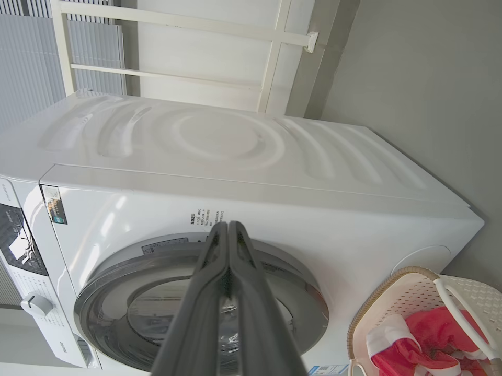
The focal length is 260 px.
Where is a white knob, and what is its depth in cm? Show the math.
Position in the image: (35, 304)
Opposite edges: (26, 296), (46, 314)
Span in the image = √((46 − 26)² + (314 − 296)²) = 27 px
Real span ≈ 5.1 cm
Distance = focal length × real span / span in the image = 260 × 5.1 / 27 = 49.1 cm
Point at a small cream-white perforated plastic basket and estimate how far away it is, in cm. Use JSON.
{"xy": [417, 290], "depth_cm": 44.2}
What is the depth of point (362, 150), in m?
0.62
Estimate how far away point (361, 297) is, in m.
0.50
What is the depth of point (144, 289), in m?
0.44
